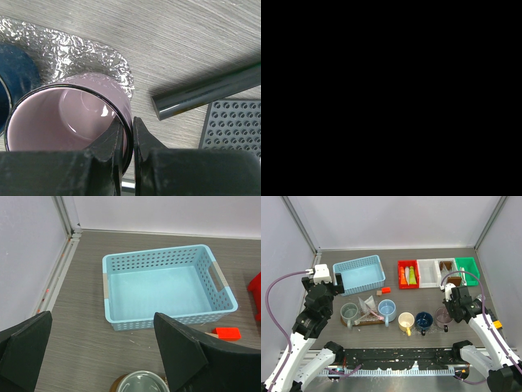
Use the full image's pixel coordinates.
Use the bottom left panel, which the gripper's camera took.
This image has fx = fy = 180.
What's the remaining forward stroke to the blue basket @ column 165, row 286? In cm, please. 27.2 cm.
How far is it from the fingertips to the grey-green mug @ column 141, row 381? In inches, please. Approximately 9.9 in.
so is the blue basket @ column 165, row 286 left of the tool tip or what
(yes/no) No
